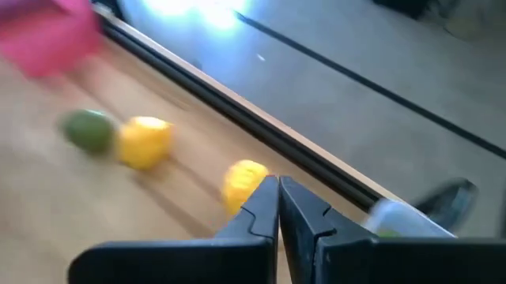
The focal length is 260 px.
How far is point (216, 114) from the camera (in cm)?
35.9
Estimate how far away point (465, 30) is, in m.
2.174
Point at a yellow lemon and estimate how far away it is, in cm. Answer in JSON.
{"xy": [245, 176], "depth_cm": 26.2}
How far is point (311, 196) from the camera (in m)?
0.082
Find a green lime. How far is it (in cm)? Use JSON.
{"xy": [87, 125], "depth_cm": 28.3}
